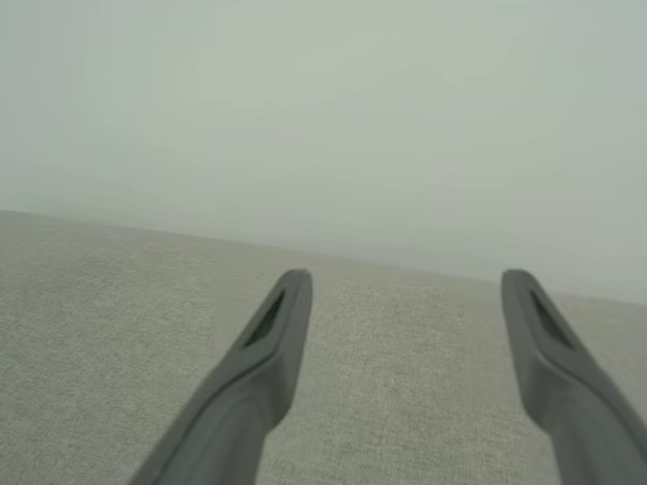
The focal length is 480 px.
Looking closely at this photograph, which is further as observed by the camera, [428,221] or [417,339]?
[428,221]

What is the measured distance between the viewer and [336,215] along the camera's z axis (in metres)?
0.655

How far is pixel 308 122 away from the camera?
61.5 cm

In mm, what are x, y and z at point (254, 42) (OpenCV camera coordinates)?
(-81, -244, 599)

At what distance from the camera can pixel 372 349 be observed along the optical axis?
1.108ft

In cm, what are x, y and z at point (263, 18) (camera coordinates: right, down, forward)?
(-6.9, -26.6, 58.4)

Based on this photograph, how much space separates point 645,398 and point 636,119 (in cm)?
33.8

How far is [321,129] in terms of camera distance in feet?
2.014

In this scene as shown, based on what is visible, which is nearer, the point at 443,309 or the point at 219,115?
the point at 443,309

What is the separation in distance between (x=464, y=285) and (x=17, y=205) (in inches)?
30.13

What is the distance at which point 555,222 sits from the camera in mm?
555

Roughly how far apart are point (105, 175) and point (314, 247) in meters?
0.335

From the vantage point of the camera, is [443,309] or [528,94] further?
[528,94]

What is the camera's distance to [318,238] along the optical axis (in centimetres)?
68.1

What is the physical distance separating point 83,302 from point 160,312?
0.218 ft

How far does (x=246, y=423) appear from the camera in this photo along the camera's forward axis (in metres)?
0.077

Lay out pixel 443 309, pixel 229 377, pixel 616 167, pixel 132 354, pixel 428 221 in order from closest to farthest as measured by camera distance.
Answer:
pixel 229 377 < pixel 132 354 < pixel 443 309 < pixel 616 167 < pixel 428 221

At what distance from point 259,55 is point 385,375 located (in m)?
0.447

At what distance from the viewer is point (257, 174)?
0.672 metres

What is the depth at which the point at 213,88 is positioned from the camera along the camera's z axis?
642 mm

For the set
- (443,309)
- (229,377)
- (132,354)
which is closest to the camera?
(229,377)

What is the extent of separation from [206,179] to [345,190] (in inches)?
8.09

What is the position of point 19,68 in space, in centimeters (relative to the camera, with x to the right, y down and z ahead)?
(-42.8, -24.7, 73.7)
